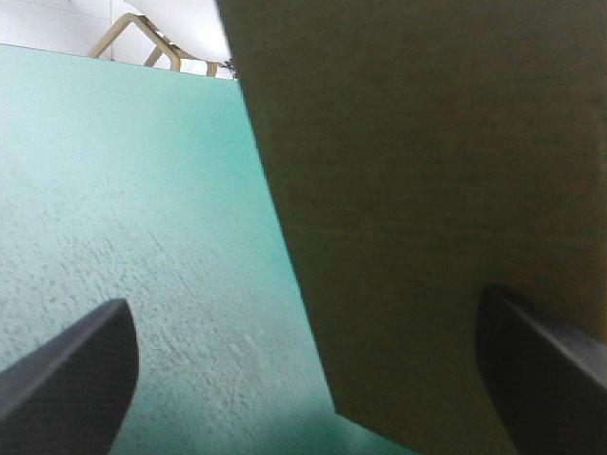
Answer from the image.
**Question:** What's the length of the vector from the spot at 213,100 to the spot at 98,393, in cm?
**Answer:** Approximately 69.4 centimetres.

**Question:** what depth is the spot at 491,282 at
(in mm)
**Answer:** I'd estimate 124 millimetres.

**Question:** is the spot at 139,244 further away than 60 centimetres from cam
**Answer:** No

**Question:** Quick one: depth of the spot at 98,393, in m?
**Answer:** I'd say 0.102 metres.

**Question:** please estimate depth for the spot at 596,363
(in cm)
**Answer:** Approximately 8.2 centimetres.

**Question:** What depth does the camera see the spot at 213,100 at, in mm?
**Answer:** Depth: 746 millimetres.

